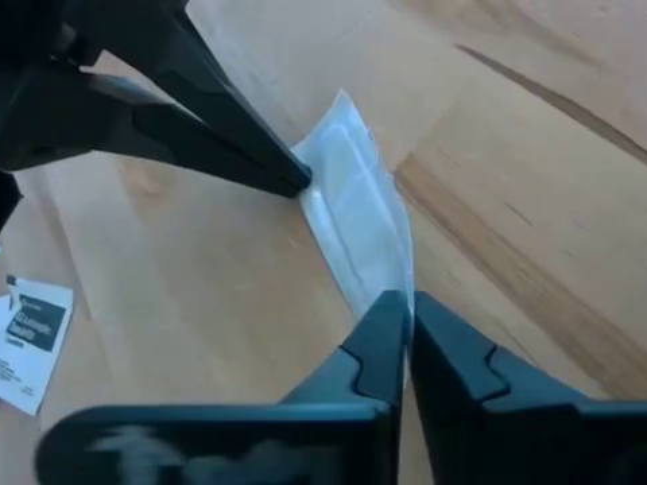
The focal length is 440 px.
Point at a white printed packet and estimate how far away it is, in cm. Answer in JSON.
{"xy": [38, 325], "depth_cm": 20.5}
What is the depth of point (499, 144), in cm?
11.8
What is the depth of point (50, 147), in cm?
12.4
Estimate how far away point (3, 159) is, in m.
0.122
